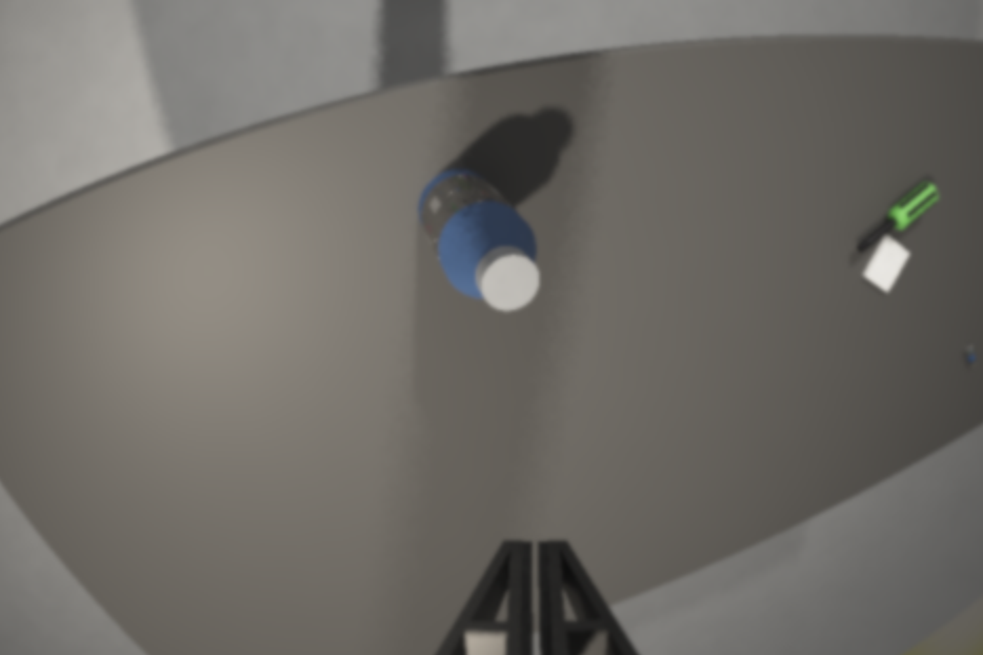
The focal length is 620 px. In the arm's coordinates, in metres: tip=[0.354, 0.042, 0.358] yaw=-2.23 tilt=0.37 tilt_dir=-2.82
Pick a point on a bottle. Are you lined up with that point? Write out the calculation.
Bottle: at (480, 239)
Spot straight below the gripper: (374, 157)
Offset right in the picture: about 0.044 m
Offset up in the picture: about -0.026 m
Picture right, in the arm's axes = (cos(yaw), sin(yaw)) = (cos(-2.23), sin(-2.23)) = (-0.612, -0.790)
Picture up, in the arm's axes = (-sin(yaw), cos(yaw)) = (0.790, -0.612)
Move = offset right * picture right + offset up * picture up = 0.044 * (-0.612, -0.790) + (-0.026) * (0.790, -0.612) = (-0.047, -0.019) m
Goal = tip + move = (0.354, 0.042) + (-0.047, -0.019) = (0.307, 0.023) m
Length of the move = sqrt((-0.047)^2 + (-0.019)^2) = 0.051 m
Lined up (within 0.02 m)? 0.051 >= 0.02, so no
